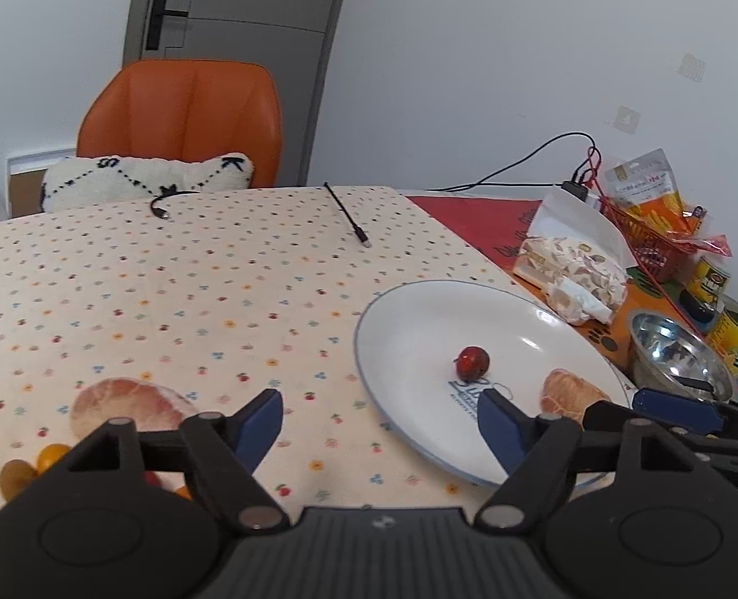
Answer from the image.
Query: What's the camera depth reading for point (204, 405)?
Result: Roughly 23.2 centimetres.
Query: which one closer to camera, point (125, 184) or point (488, 39)?
Result: Looks like point (125, 184).
Query: I want the one farther from the camera, point (128, 559) or point (229, 226).
Result: Point (229, 226) is farther.
Query: Give the depth of point (46, 409) relative to the camera.
Result: Roughly 19.0 centimetres from the viewpoint.
Query: More than 200 centimetres between the camera and point (486, 133)? (Y/N)
Result: N
